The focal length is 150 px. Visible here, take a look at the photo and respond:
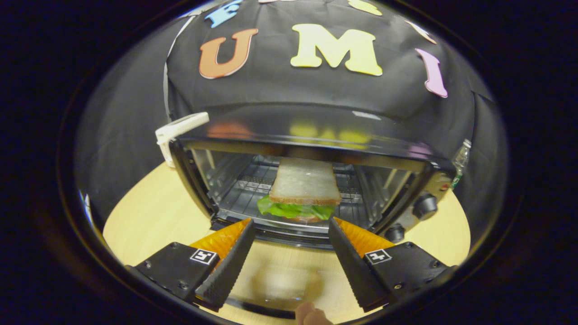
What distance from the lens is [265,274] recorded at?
0.157m

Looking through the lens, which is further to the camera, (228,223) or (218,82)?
(218,82)

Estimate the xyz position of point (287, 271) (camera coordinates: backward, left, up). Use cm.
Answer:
(-16.5, 0.4, -18.1)

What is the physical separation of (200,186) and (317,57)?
58.1cm

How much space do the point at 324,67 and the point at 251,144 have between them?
0.506m

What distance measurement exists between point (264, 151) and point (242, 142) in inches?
0.95

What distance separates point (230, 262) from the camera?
0.070 meters

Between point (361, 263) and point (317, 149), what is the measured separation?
0.104m

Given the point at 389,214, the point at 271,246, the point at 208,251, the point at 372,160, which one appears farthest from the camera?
the point at 271,246

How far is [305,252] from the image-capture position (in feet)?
0.640

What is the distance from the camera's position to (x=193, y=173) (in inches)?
6.84

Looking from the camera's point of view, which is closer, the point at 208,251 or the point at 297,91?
the point at 208,251

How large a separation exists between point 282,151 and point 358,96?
50.0cm

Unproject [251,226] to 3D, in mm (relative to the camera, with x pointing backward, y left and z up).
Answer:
(-132, 39, -70)

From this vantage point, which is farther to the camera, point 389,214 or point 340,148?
point 389,214

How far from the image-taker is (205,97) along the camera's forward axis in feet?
1.677

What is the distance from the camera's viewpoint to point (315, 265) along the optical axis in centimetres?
17.2

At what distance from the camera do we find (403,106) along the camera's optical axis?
41.0cm

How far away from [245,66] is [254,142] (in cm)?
53.8

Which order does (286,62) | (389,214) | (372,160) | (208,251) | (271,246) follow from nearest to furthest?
(208,251)
(372,160)
(389,214)
(271,246)
(286,62)

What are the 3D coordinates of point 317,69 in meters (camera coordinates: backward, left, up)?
(-0.417, -0.101, 0.401)

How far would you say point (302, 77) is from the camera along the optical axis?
17.42 inches

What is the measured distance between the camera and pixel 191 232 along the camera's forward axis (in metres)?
0.219
